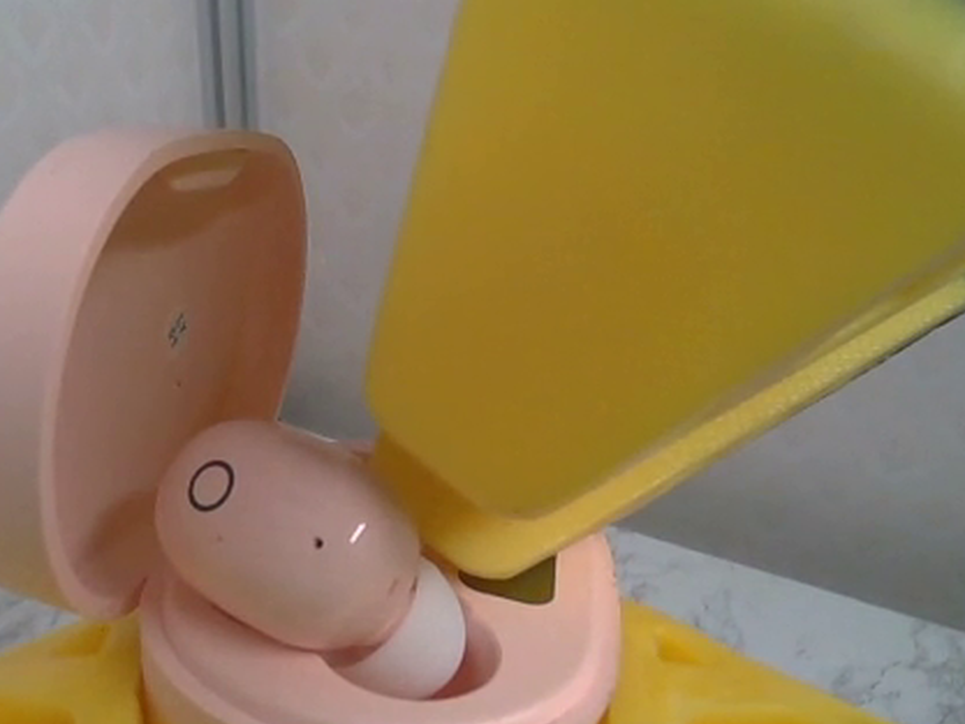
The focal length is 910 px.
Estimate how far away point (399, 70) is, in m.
0.692
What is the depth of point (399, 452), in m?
0.072
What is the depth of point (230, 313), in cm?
10.2
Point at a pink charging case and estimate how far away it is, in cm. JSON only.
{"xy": [135, 285], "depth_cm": 8.0}
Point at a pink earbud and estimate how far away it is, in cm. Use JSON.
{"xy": [278, 528], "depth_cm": 6.3}
